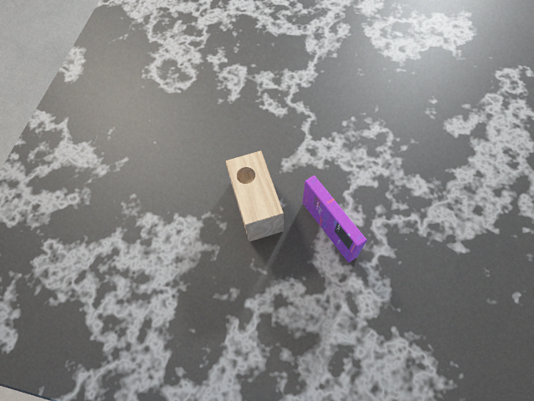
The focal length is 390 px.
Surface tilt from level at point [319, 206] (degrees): 89 degrees
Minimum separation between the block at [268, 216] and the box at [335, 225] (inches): 1 in
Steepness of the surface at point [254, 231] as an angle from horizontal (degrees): 90 degrees
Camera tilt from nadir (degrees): 25 degrees
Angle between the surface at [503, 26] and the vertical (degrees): 90 degrees
